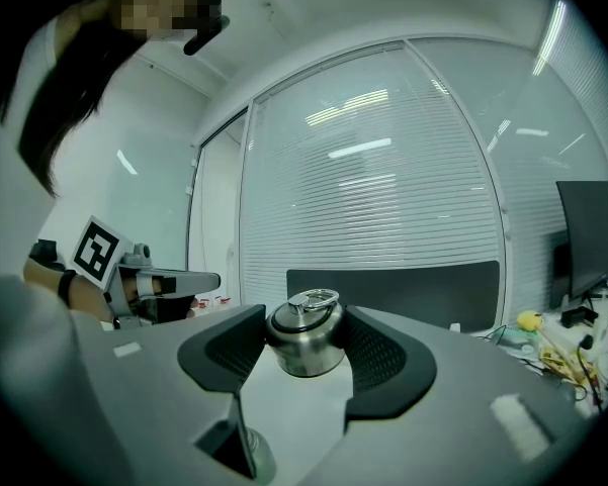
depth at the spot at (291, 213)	68.8 cm
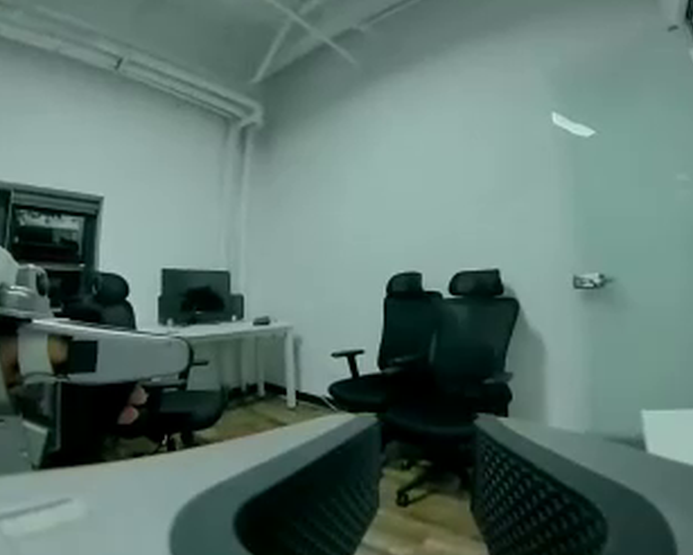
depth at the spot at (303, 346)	283.8 cm
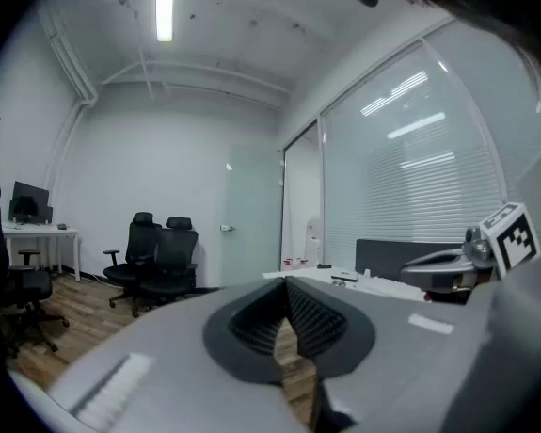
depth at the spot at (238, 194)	193.8 cm
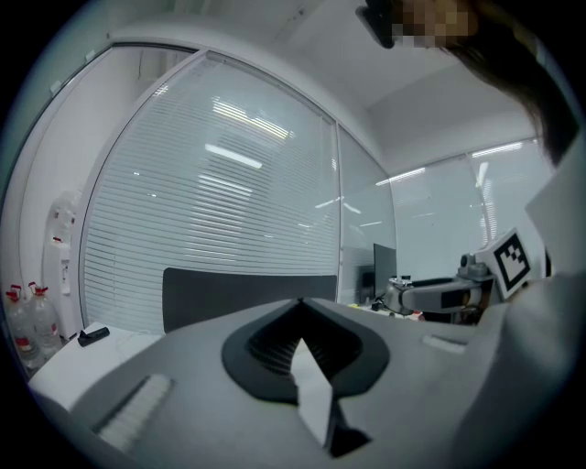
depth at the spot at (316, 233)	74.3 cm
